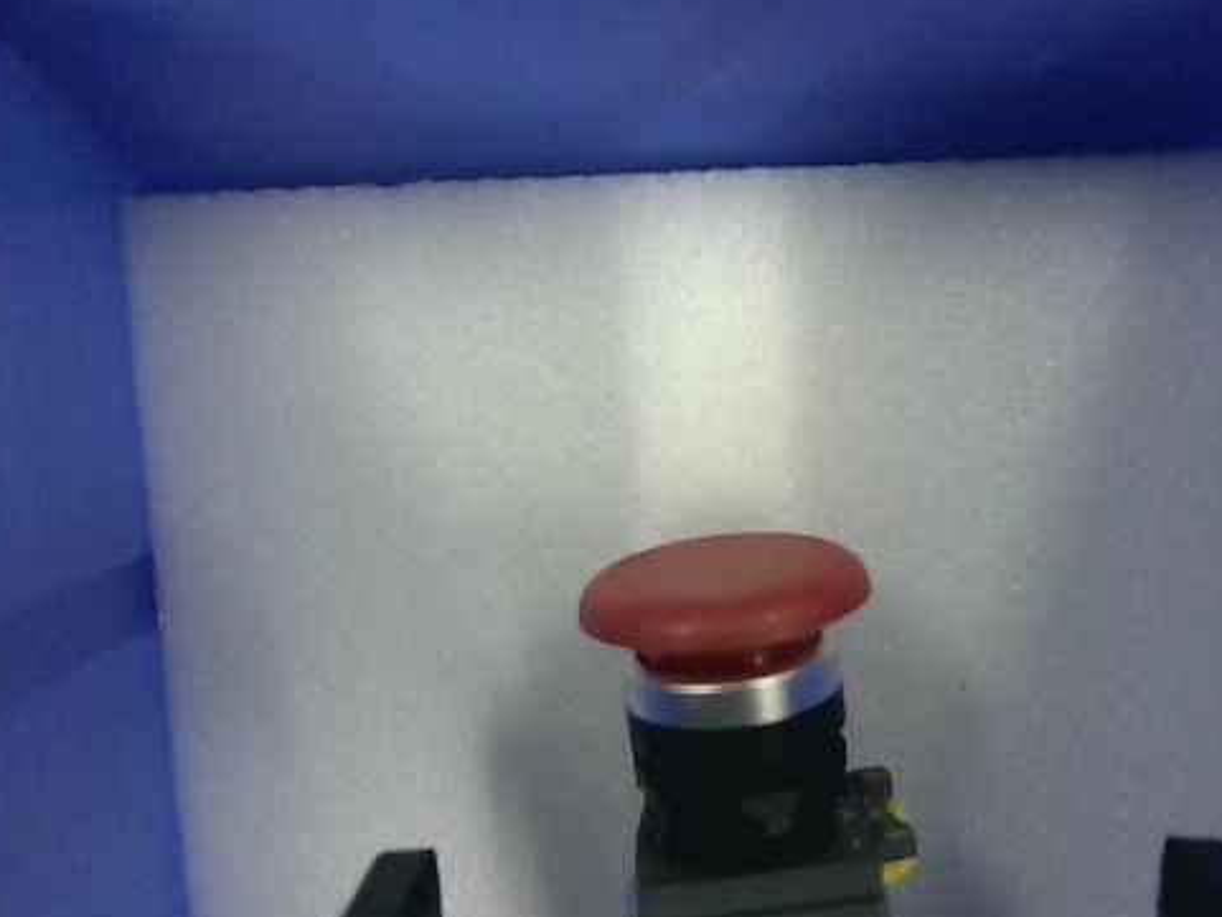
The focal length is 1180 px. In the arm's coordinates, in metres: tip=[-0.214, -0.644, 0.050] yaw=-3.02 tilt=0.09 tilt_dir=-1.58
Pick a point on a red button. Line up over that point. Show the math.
Red button: at (715, 610)
Going straight down, the gripper lands at: (793, 872)
Error right in the image ≈ -0.011 m
Error up in the image ≈ 0.038 m
Image right, in the arm's axes = (cos(yaw), sin(yaw)) = (cos(-3.02), sin(-3.02)) = (-0.993, -0.121)
Image up, in the arm's axes = (-sin(yaw), cos(yaw)) = (0.121, -0.993)
Move = error right × image right + error up × image up = -0.011 × (-0.993, -0.121) + 0.038 × (0.121, -0.993) = (0.016, -0.036) m
New position = tip + move = (-0.214, -0.644) + (0.016, -0.036) = (-0.198, -0.680) m
Length of the move = √(0.016² + (-0.036)²) = 0.039 m
Lined up before moving (within 0.02 m)? 0.039 ≥ 0.02, so no
